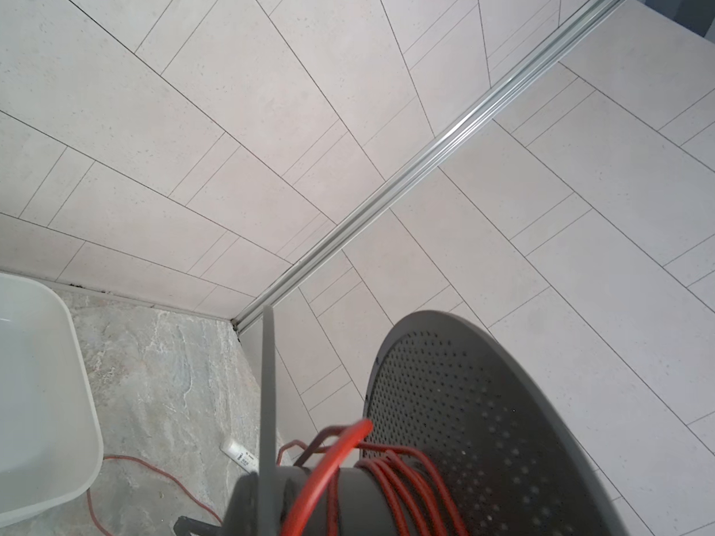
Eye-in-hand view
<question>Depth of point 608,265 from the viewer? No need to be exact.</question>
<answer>I'd say 74 centimeters.</answer>
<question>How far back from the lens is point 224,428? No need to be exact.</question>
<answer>About 63 centimeters.</answer>
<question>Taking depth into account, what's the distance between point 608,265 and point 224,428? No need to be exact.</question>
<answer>Estimated: 68 centimeters.</answer>
